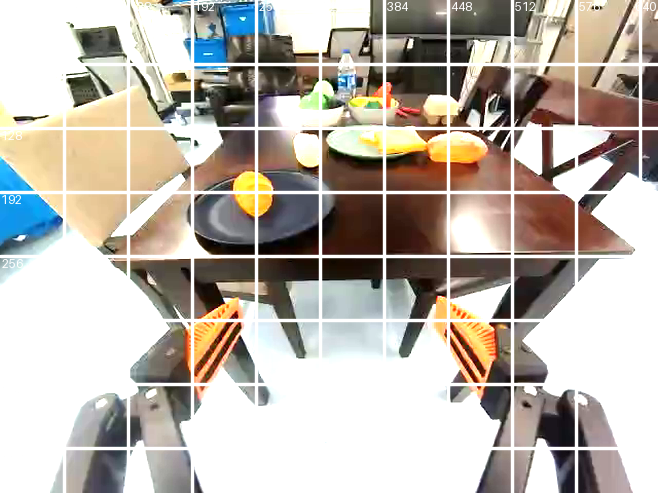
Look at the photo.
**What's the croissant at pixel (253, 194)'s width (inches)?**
2.6 in.

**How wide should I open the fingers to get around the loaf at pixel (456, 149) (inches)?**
2.7 in.

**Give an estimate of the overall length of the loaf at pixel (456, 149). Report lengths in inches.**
5.2 in.

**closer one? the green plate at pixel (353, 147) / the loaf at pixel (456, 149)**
The loaf.

